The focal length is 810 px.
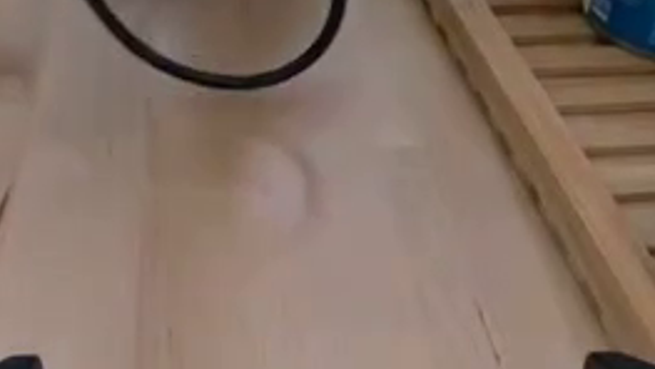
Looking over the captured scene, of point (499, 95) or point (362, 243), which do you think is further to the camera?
point (499, 95)

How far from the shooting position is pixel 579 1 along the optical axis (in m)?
0.429

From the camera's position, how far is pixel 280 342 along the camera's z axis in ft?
0.846

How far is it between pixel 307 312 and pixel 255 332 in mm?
20

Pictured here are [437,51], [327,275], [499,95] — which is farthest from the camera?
[437,51]

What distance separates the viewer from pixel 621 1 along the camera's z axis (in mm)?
390

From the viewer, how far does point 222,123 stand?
34.0 cm

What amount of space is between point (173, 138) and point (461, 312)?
0.440 feet

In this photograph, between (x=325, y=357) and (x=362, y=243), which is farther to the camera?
(x=362, y=243)

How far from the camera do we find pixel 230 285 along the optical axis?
0.897 ft

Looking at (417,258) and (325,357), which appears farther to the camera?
(417,258)

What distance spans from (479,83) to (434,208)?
0.078 metres

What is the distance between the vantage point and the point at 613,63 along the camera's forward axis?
0.390m

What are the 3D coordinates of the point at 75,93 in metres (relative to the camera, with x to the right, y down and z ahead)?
(-0.108, -0.039, 0.343)

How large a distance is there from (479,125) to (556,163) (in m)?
0.050

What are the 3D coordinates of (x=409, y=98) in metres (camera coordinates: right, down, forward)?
(0.034, -0.037, 0.367)

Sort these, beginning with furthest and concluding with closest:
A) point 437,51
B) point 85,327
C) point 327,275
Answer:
point 437,51 → point 327,275 → point 85,327

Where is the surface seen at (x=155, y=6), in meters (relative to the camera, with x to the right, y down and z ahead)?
(-0.086, -0.087, 0.403)

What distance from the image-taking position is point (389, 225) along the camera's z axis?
305 mm

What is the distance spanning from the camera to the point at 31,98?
1.105 feet

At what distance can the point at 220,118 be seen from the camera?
34.1cm

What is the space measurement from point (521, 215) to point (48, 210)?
0.177 meters

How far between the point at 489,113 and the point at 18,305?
21.3 centimetres
